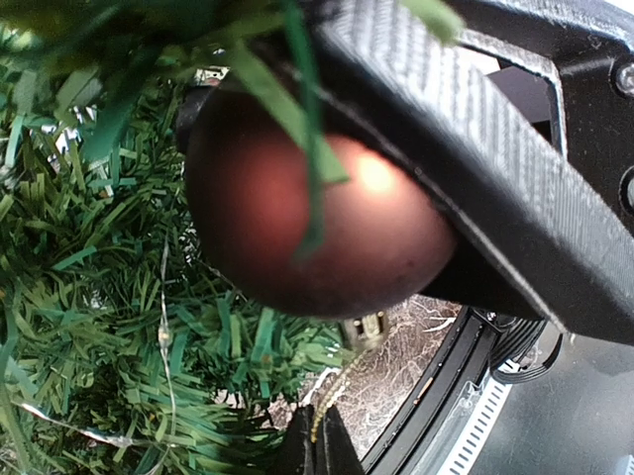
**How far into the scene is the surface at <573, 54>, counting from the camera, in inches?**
1.7 in.

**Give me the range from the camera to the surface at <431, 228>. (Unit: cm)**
3.8 cm.

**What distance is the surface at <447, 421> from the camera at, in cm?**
35.6 cm.

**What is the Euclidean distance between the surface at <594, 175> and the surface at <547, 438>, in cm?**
51.2 cm.

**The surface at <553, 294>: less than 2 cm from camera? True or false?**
False.

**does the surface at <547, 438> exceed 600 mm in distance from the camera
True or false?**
False.

